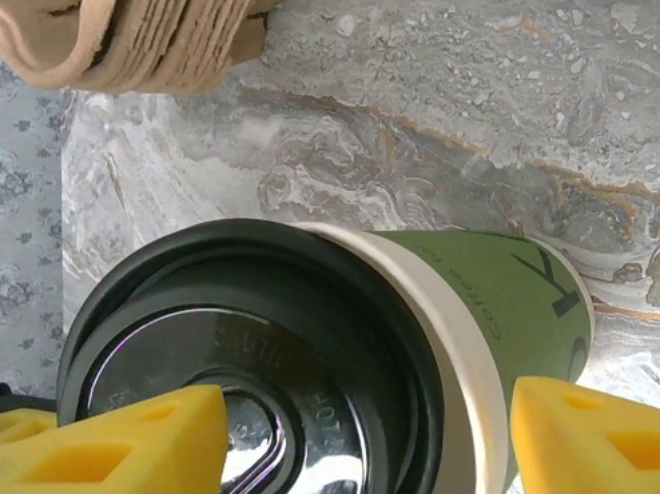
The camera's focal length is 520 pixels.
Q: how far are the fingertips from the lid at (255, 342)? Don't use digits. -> Two centimetres.
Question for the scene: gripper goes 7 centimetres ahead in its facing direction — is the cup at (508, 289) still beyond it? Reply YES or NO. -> NO.
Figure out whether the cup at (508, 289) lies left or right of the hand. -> Right.
